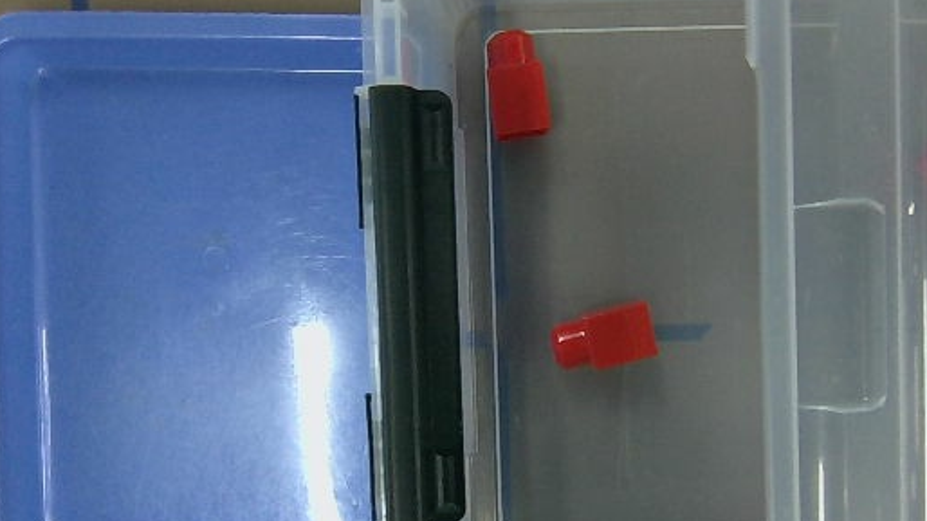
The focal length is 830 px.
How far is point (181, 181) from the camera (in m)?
0.495
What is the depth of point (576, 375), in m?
0.505
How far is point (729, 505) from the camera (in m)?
0.513
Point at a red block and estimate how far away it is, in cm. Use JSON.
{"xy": [605, 334], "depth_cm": 46.9}
